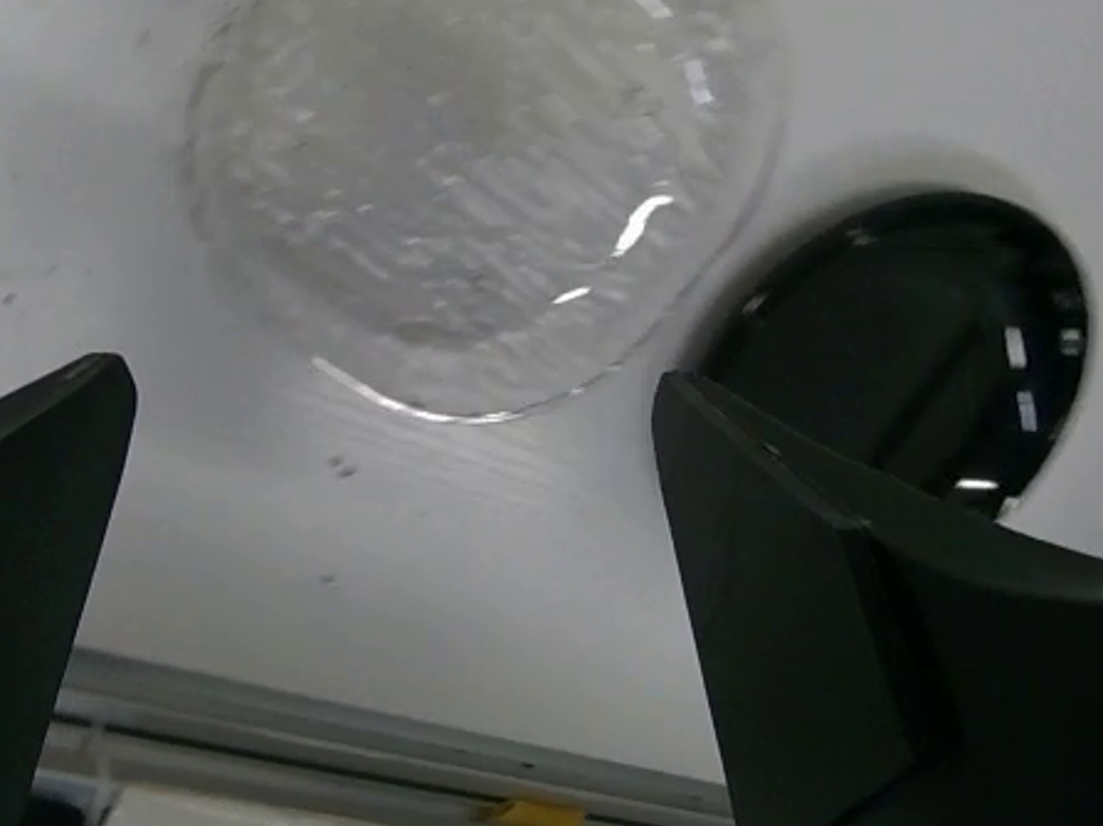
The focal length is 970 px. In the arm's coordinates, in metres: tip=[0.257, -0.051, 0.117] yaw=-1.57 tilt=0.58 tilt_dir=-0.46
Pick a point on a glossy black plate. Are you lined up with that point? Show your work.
Glossy black plate: pixel (909, 341)
Where the gripper would land: (287, 189)
Gap right in the picture: about 0.196 m
Gap up in the picture: about -0.063 m
Picture right, in the arm's axes = (cos(yaw), sin(yaw)) = (cos(-1.57), sin(-1.57)) = (0.001, -1.000)
Picture up, in the arm's axes = (-sin(yaw), cos(yaw)) = (1.000, 0.001)
Move = gap right * picture right + gap up * picture up = 0.196 * (0.001, -1.000) + (-0.063) * (1.000, 0.001) = (-0.063, -0.196) m
Target = tip + move = (0.257, -0.051) + (-0.063, -0.196) = (0.194, -0.247) m
Length of the move = sqrt((-0.063)^2 + (-0.196)^2) = 0.206 m
Lined up (within 0.02 m)? 0.206 >= 0.02, so no
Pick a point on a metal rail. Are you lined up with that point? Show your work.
Metal rail: pixel (381, 758)
Where the gripper would land: (287, 189)
Gap right in the picture: about 0.023 m
Gap up in the picture: about -0.209 m
Picture right, in the arm's axes = (cos(yaw), sin(yaw)) = (cos(-1.57), sin(-1.57)) = (0.001, -1.000)
Picture up, in the arm's axes = (-sin(yaw), cos(yaw)) = (1.000, 0.001)
Move = gap right * picture right + gap up * picture up = 0.023 * (0.001, -1.000) + (-0.209) * (1.000, 0.001) = (-0.209, -0.023) m
Target = tip + move = (0.257, -0.051) + (-0.209, -0.023) = (0.048, -0.074) m
Length of the move = sqrt((-0.209)^2 + (-0.023)^2) = 0.210 m
Lined up (within 0.02 m)? 0.210 >= 0.02, so no
